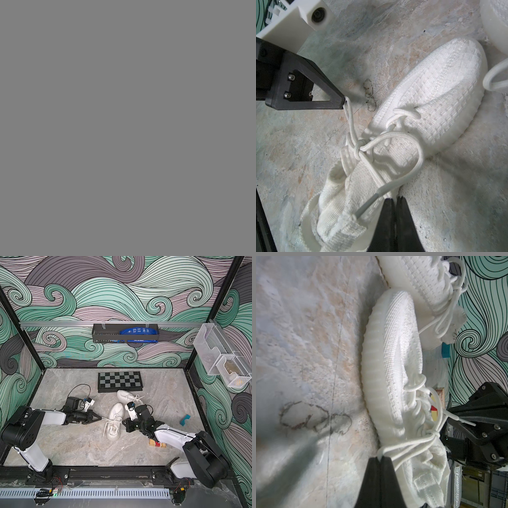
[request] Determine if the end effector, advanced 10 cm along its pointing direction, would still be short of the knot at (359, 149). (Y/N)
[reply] N
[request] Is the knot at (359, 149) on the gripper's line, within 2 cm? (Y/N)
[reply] N
